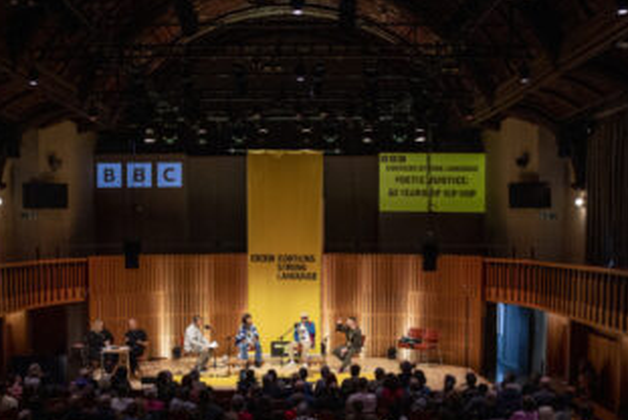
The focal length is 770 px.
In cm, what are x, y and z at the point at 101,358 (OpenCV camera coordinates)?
(-497, 347, 1752)

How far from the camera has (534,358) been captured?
801 inches

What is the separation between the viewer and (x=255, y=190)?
19603mm

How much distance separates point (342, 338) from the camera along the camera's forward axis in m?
20.7

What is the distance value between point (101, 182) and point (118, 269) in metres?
3.36

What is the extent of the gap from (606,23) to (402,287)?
407 inches

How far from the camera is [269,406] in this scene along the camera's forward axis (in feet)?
34.1

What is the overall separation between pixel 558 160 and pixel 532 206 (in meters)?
1.33

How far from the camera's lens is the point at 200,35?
2188 cm

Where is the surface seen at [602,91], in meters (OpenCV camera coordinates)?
(5.75, -2.32, 15.97)

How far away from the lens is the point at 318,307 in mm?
19507

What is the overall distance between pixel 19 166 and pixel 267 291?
23.0ft

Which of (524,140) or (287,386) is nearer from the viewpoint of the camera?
(287,386)

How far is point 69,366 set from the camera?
19.6 meters

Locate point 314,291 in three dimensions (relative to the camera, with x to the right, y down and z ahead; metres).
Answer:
(0.00, 2.09, 19.48)

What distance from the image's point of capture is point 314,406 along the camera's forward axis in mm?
11183

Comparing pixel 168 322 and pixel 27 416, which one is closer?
pixel 27 416

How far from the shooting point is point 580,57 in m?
12.9

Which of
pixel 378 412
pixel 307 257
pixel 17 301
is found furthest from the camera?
pixel 307 257

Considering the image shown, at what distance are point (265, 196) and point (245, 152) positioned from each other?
317 centimetres

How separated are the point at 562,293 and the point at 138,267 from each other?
10115mm

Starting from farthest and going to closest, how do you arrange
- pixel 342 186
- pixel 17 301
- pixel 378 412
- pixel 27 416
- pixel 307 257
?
pixel 342 186
pixel 307 257
pixel 17 301
pixel 378 412
pixel 27 416
